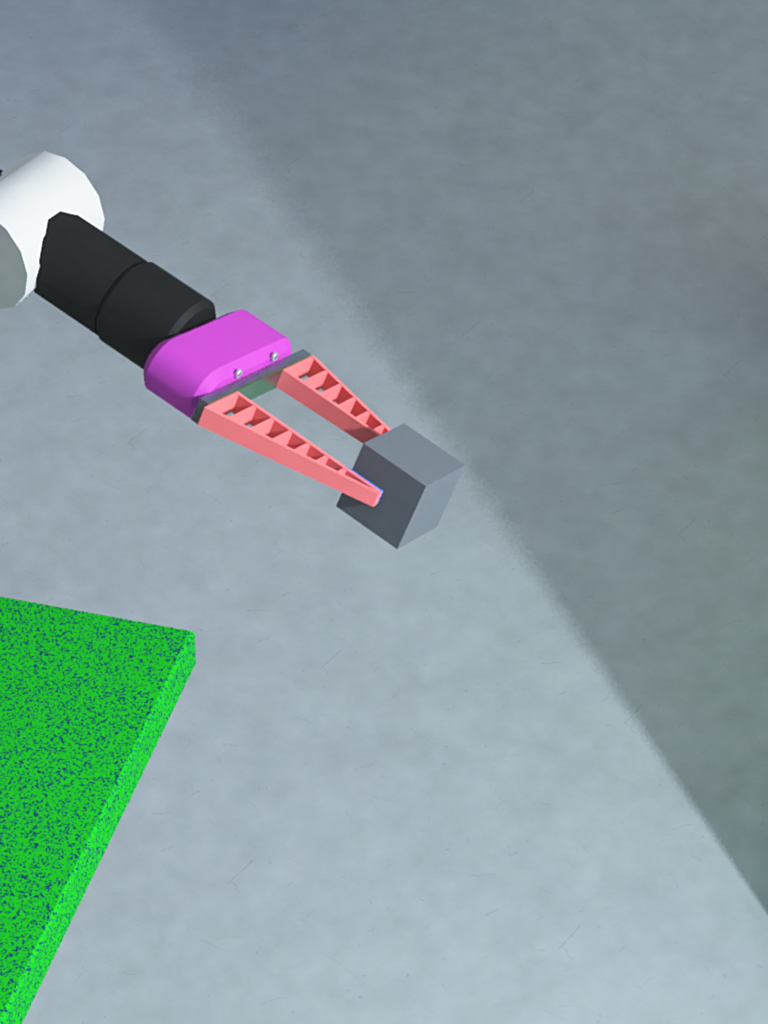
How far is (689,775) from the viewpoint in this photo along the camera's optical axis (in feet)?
9.707

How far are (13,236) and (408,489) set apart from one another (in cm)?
24.3

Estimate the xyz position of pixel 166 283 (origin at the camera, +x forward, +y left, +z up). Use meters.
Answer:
(1.393, 0.110, 0.116)

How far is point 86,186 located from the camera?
4.700ft

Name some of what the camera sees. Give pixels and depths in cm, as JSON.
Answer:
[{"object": "cube", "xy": [404, 485], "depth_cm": 133.8}]

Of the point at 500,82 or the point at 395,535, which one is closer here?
the point at 395,535

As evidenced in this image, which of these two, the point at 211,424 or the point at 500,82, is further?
the point at 500,82

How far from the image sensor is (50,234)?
1406mm

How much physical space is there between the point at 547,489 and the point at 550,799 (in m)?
0.545

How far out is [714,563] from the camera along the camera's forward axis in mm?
3247

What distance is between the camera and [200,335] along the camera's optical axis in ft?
4.527

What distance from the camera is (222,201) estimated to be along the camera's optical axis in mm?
3878

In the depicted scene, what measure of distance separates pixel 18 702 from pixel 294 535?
160.3 centimetres

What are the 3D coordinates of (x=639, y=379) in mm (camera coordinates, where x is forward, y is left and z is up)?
(3545, -329, 171)

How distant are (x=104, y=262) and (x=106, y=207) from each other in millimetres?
2494

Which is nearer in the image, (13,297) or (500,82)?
(13,297)

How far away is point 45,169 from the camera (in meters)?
1.426

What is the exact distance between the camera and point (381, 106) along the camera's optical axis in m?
4.097
